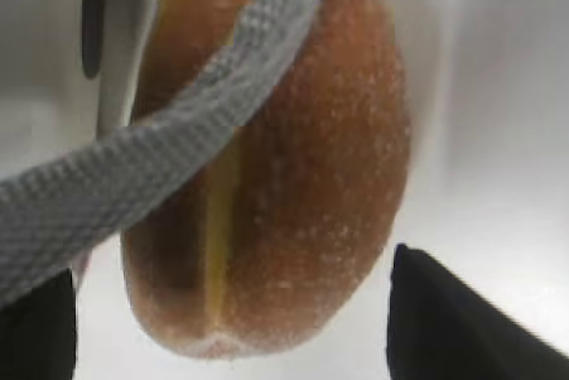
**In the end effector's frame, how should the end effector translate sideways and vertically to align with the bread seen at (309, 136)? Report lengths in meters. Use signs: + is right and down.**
0.018, -0.023

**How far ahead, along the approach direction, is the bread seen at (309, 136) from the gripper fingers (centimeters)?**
2.4

